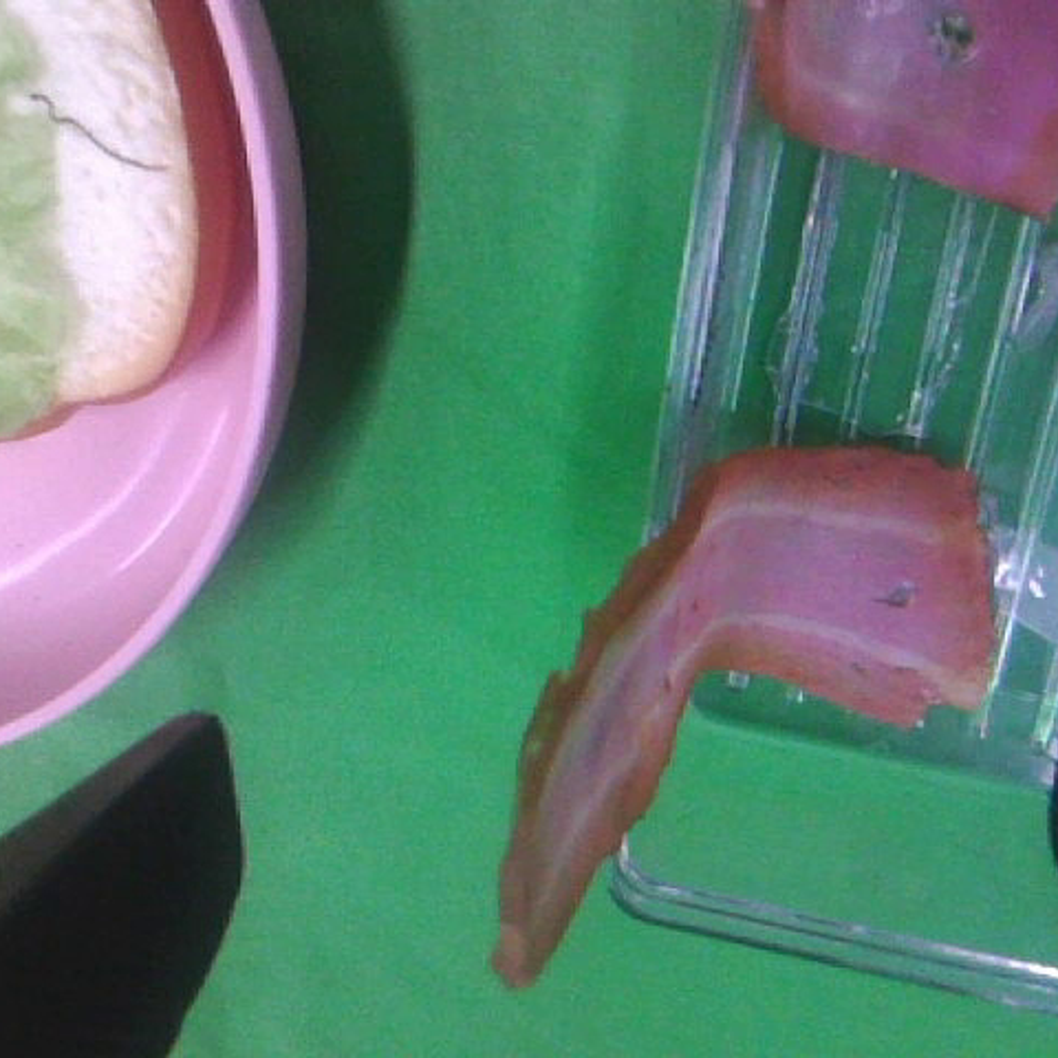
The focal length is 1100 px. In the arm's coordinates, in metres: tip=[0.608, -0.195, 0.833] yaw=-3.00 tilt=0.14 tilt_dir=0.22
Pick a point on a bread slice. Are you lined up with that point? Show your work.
Bread slice: pixel (106, 89)
Spot straight below the gripper: (638, 698)
Gap right in the image ~ -0.092 m
Gap up in the image ~ 0.067 m
Image right, in the arm's axes = (cos(yaw), sin(yaw)) = (cos(-3.00), sin(-3.00)) = (-0.990, -0.141)
Image up, in the arm's axes = (-sin(yaw), cos(yaw)) = (0.141, -0.990)
Move = gap right * image right + gap up * image up = -0.092 * (-0.990, -0.141) + 0.067 * (0.141, -0.990) = (0.101, -0.053) m
Target = tip + move = (0.608, -0.195) + (0.101, -0.053) = (0.709, -0.248) m
Distance to move = sqrt(0.101**2 + (-0.053)**2) = 0.114 m
Lined up (within 0.02 m)? 0.114 >= 0.02, so no
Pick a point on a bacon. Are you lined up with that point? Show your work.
Bacon: pixel (984, 98)
Spot straight below the gripper: (638, 698)
Gap right in the image ~ 0.044 m
Gap up in the image ~ 0.067 m
Image right, in the arm's axes = (cos(yaw), sin(yaw)) = (cos(-3.00), sin(-3.00)) = (-0.990, -0.141)
Image up, in the arm's axes = (-sin(yaw), cos(yaw)) = (0.141, -0.990)
Move = gap right * image right + gap up * image up = 0.044 * (-0.990, -0.141) + 0.067 * (0.141, -0.990) = (-0.034, -0.073) m
Target = tip + move = (0.608, -0.195) + (-0.034, -0.073) = (0.574, -0.268) m
Distance to move = sqrt((-0.034)**2 + (-0.073)**2) = 0.081 m
Lined up (within 0.02 m)? 0.081 >= 0.02, so no
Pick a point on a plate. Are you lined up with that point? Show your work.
Plate: pixel (73, 538)
Spot straight below the gripper: (638, 698)
Gap right in the image ~ -0.117 m
Gap up in the image ~ -0.017 m (as if seen from straight overhead; perspective puts the point's pixel above the landing spot)
Image right, in the arm's axes = (cos(yaw), sin(yaw)) = (cos(-3.00), sin(-3.00)) = (-0.990, -0.141)
Image up, in the arm's axes = (-sin(yaw), cos(yaw)) = (0.141, -0.990)
Move = gap right * image right + gap up * image up = -0.117 * (-0.990, -0.141) + (-0.017) * (0.141, -0.990) = (0.113, 0.033) m
Target = tip + move = (0.608, -0.195) + (0.113, 0.033) = (0.721, -0.162) m
Distance to move = sqrt(0.113**2 + 0.033**2) = 0.118 m
Lined up (within 0.02 m)? 0.118 >= 0.02, so no
